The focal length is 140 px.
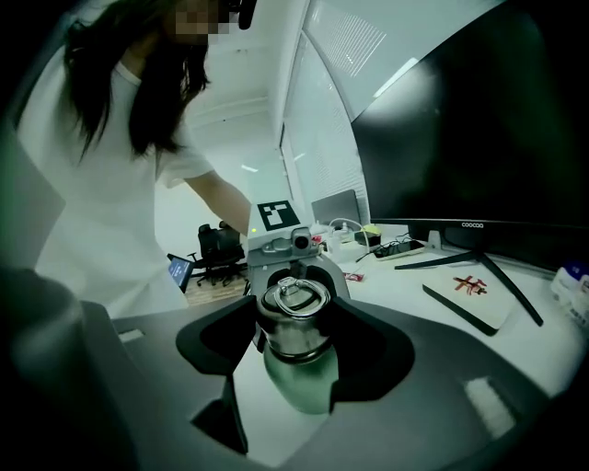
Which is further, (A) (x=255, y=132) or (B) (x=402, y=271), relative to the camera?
(A) (x=255, y=132)

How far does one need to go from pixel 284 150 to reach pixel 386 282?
2656 millimetres

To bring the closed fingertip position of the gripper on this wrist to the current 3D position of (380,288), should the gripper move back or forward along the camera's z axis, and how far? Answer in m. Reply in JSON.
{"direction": "forward", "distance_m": 0.145}

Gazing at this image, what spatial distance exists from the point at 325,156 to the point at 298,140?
68.5cm

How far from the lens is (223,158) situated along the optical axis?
2540mm

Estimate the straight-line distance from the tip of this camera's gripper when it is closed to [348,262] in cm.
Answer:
35.9

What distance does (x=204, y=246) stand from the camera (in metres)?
2.500

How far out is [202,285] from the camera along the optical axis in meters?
2.254

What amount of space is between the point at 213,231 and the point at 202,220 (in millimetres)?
419

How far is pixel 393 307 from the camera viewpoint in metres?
0.190

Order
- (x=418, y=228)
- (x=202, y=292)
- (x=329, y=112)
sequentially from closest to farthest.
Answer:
(x=418, y=228) < (x=329, y=112) < (x=202, y=292)

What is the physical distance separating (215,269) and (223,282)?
17.85 inches

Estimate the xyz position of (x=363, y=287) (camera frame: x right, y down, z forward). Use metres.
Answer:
(0.151, 0.128, 0.275)

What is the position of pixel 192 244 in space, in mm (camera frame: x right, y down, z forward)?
(-2273, 323, 2675)

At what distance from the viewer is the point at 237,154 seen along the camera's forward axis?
2562mm

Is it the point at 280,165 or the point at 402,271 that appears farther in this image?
the point at 280,165

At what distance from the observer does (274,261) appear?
0.567 ft

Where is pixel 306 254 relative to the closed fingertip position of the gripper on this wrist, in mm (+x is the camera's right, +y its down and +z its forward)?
(24, -20, 78)

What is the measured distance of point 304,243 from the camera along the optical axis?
18.1cm

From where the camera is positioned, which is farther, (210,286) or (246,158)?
(246,158)

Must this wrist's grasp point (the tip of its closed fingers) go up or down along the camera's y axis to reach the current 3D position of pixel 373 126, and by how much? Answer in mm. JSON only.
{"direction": "up", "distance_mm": 354}

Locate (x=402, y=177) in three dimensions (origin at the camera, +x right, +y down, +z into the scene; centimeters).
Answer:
(27.1, -13.2, 28.3)

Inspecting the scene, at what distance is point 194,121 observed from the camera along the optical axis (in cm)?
222.4

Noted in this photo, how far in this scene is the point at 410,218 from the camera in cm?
28.6

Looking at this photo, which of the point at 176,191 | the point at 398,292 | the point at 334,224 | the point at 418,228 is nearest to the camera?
the point at 398,292

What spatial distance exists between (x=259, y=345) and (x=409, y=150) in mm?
436

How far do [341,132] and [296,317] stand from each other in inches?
35.18
